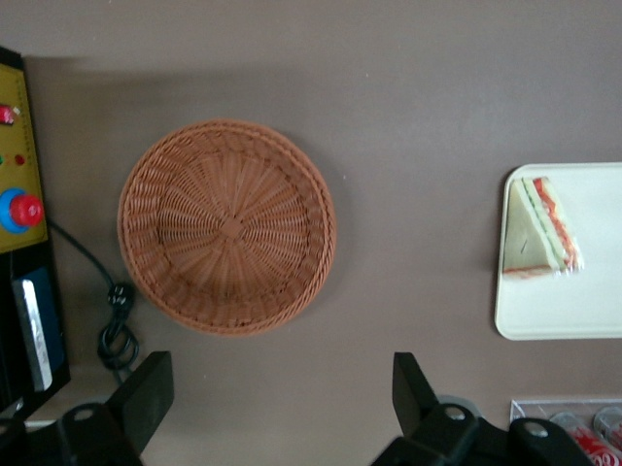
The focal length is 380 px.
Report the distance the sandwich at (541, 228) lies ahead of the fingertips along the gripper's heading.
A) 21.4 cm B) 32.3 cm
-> B)
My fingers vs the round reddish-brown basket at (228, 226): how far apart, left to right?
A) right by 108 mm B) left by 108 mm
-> B)
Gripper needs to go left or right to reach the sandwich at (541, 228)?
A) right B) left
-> A)
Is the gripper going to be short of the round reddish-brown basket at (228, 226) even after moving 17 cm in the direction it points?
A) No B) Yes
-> B)
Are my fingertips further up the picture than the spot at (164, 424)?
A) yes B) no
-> A)
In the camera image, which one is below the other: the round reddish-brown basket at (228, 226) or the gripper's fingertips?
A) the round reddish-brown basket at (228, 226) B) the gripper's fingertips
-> B)
